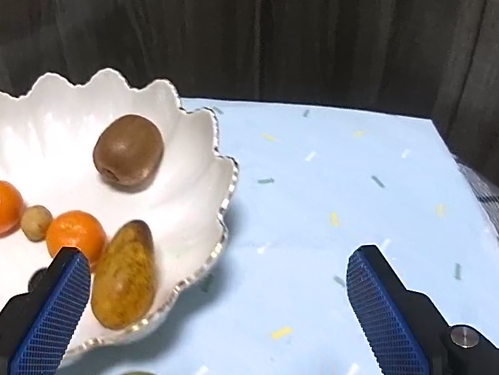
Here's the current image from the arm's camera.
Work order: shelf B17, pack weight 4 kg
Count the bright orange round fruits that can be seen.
Two
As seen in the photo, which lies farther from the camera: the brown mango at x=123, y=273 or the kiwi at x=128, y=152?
kiwi
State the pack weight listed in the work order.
4 kg
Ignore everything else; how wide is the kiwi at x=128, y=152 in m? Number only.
0.056
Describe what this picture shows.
A white scalloped bowl holding several fruits sits on a light blue surface with small colored dashes, with two dark gripper fingers in the foreground.
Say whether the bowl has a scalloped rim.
Yes, it does
